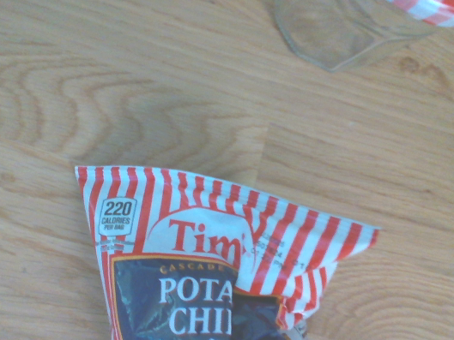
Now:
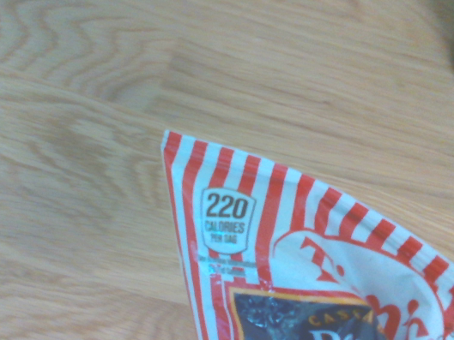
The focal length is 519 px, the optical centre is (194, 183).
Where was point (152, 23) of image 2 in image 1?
[243, 108]
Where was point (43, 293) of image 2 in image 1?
out of view
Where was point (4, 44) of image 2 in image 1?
[84, 138]
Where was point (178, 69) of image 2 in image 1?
[271, 158]
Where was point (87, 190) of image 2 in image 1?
hidden
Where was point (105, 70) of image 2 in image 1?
[194, 163]
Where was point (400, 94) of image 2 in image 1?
out of view
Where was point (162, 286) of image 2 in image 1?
out of view
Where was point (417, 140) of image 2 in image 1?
out of view
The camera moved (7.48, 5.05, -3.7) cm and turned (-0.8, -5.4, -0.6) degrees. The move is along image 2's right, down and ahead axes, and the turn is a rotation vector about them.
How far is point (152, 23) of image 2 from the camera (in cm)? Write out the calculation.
In image 1: (243, 108)
Lens distortion: small
Without the rotation = (243, 108) rotated by (0.8, 5.4, 0.6) degrees = (294, 100)
Shift in x = 294 - 152 = 142 px
Pixels from centre = 294 - 194 = 100 px
Depth = (focal length * move right - pixels from centre * move ahead) / shift = (519 * 7.48 - 100 * (-3.7)) / 142 = (3882.12 - (-370)) / 142 = 4252.12 / 142 = 29.9 cm
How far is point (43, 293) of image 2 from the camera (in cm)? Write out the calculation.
In image 1: out of view, so can't triangulate
Estimated depth ≈ 28.2 cm
